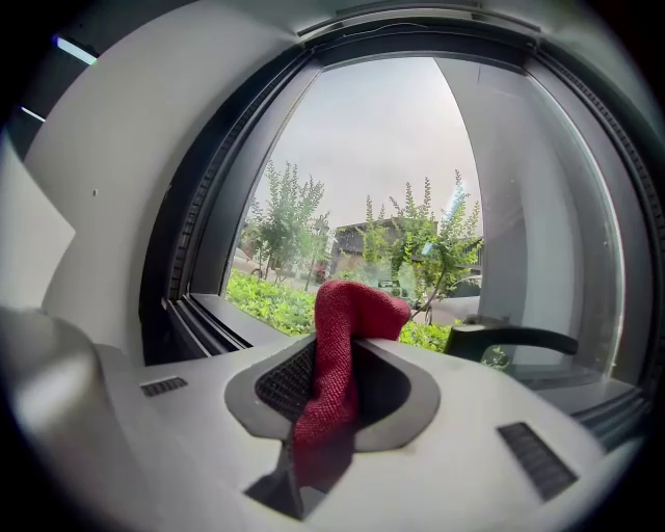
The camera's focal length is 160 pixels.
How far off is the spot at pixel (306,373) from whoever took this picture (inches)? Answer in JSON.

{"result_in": 3.1}

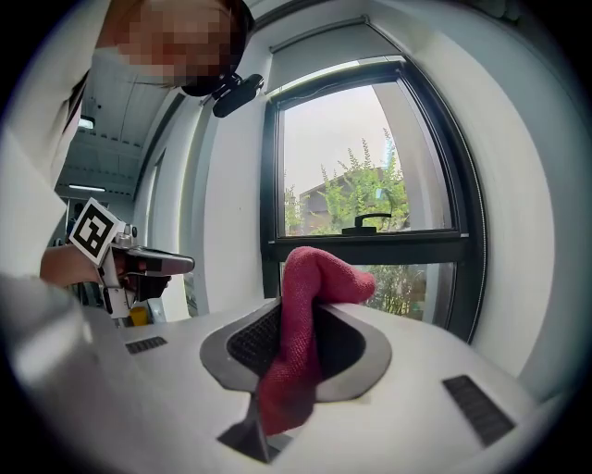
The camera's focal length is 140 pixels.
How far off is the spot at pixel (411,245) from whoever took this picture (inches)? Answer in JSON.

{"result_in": 14.0}

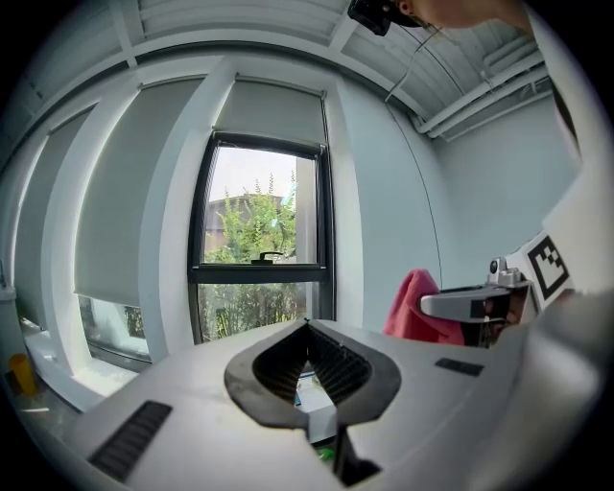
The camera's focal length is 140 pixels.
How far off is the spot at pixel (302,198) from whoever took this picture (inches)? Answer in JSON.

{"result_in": 36.6}

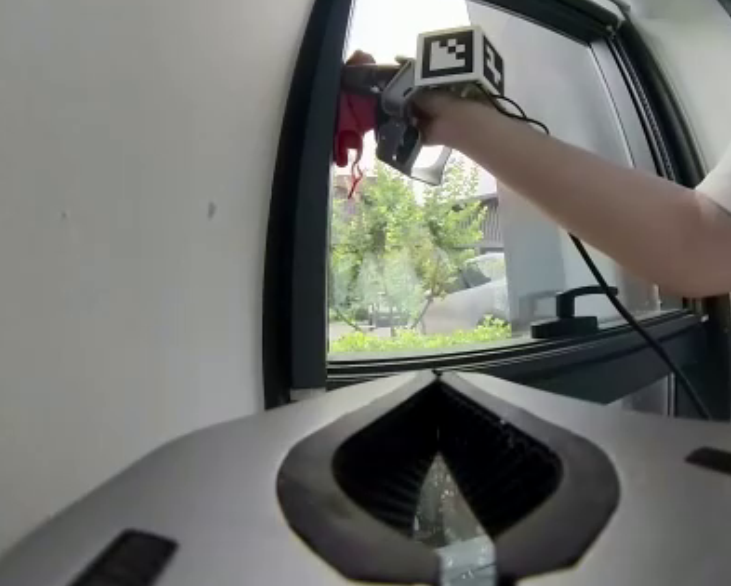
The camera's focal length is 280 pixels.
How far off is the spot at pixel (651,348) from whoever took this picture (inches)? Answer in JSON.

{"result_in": 11.8}

